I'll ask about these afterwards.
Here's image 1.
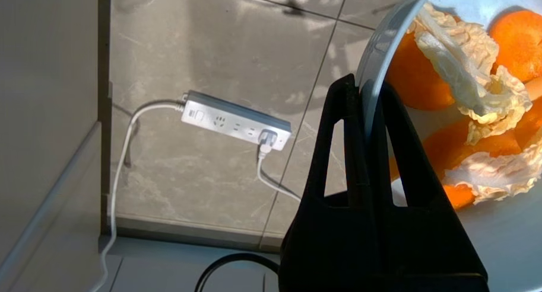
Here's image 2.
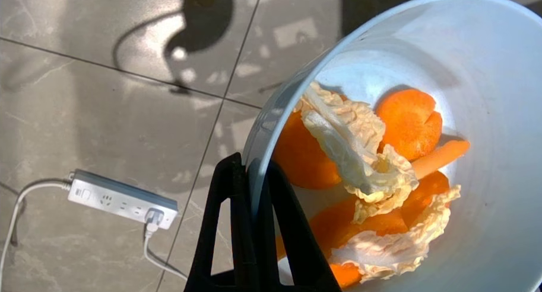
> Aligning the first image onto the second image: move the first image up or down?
down
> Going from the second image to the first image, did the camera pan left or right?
left
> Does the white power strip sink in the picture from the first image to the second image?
yes
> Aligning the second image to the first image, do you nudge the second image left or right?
right
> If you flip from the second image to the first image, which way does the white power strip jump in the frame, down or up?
up
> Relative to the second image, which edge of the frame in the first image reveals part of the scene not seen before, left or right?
left
